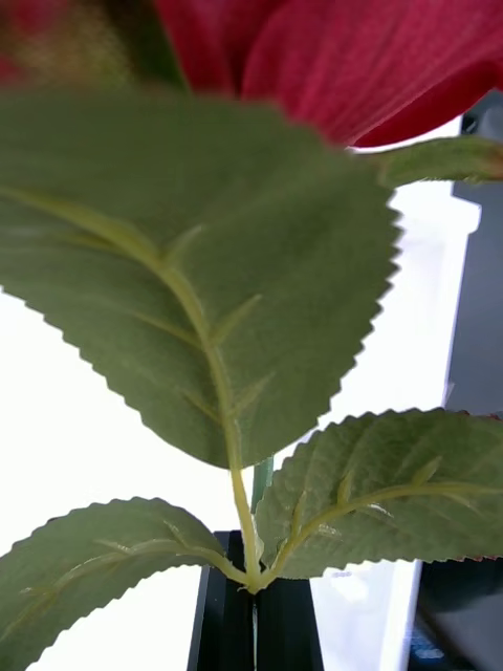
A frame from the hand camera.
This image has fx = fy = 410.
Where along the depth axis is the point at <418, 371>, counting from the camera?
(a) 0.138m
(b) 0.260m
b
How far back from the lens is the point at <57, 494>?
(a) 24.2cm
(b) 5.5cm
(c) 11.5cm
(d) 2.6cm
a
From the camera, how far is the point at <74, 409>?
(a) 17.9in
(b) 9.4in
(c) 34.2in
b
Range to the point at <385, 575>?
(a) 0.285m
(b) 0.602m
a
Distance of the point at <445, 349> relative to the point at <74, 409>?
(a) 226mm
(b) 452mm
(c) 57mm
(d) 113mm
a
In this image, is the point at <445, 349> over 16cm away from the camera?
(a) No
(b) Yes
b
